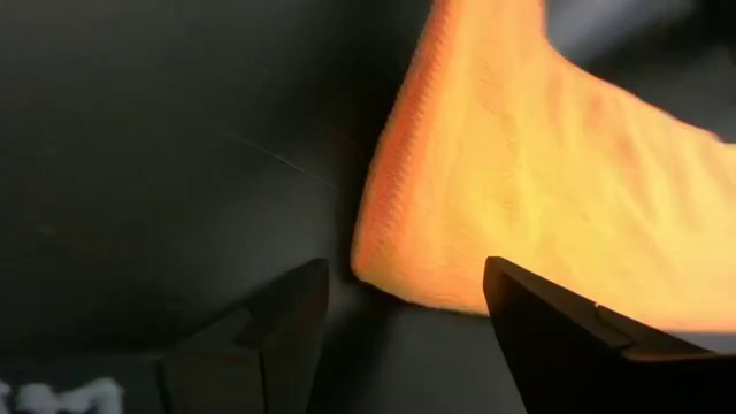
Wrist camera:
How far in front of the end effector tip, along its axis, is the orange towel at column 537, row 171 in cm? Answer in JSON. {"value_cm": 7.8}
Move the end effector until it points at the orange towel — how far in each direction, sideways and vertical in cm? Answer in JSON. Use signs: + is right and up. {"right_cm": 6.9, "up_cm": 0.9}
